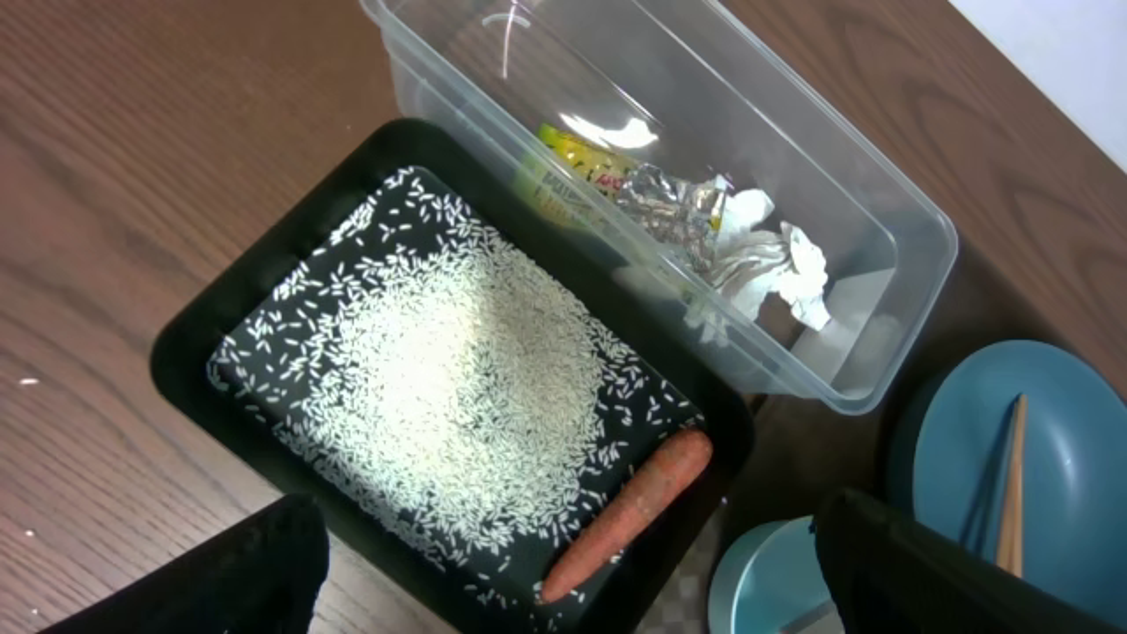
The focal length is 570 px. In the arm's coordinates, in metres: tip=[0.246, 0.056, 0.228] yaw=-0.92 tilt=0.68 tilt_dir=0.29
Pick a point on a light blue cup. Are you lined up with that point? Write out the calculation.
Light blue cup: pixel (768, 589)
Spot straight below the gripper: (450, 448)
Offset right in the image ≈ 0.168 m
Offset up in the image ≈ -0.074 m
Image right, in the arm's axes = (cos(yaw), sin(yaw)) = (cos(-0.92), sin(-0.92)) = (0.606, -0.796)
Image up, in the arm's axes = (-sin(yaw), cos(yaw)) = (0.796, 0.606)
Move = offset right × image right + offset up × image up = 0.168 × (0.606, -0.796) + (-0.074) × (0.796, 0.606) = (0.043, -0.179) m
Target = tip + move = (0.246, 0.056) + (0.043, -0.179) = (0.289, -0.123) m
Distance to move = √(0.043² + (-0.179)²) = 0.184 m
Lined up (within 0.02 m)? 0.184 ≥ 0.02, so no
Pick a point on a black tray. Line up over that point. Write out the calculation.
Black tray: pixel (409, 143)
Spot straight below the gripper: (450, 448)
Offset right in the image ≈ -0.031 m
Offset up in the image ≈ 0.168 m
Image right, in the arm's axes = (cos(yaw), sin(yaw)) = (cos(-0.92), sin(-0.92)) = (0.606, -0.796)
Image up, in the arm's axes = (-sin(yaw), cos(yaw)) = (0.796, 0.606)
Move = offset right × image right + offset up × image up = -0.031 × (0.606, -0.796) + 0.168 × (0.796, 0.606) = (0.115, 0.126) m
Target = tip + move = (0.246, 0.056) + (0.115, 0.126) = (0.361, 0.182) m
Distance to move = √(0.115² + 0.126²) = 0.171 m
Already lined up (within 0.02 m)? 0.171 ≥ 0.02, so no
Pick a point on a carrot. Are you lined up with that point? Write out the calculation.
Carrot: pixel (675, 465)
Spot straight below the gripper: (450, 448)
Offset right in the image ≈ 0.123 m
Offset up in the image ≈ -0.010 m
Image right, in the arm's axes = (cos(yaw), sin(yaw)) = (cos(-0.92), sin(-0.92)) = (0.606, -0.796)
Image up, in the arm's axes = (-sin(yaw), cos(yaw)) = (0.796, 0.606)
Move = offset right × image right + offset up × image up = 0.123 × (0.606, -0.796) + (-0.010) × (0.796, 0.606) = (0.067, -0.104) m
Target = tip + move = (0.246, 0.056) + (0.067, -0.104) = (0.313, -0.048) m
Distance to move = √(0.067² + (-0.104)²) = 0.124 m
Lined up (within 0.02 m)? 0.124 ≥ 0.02, so no
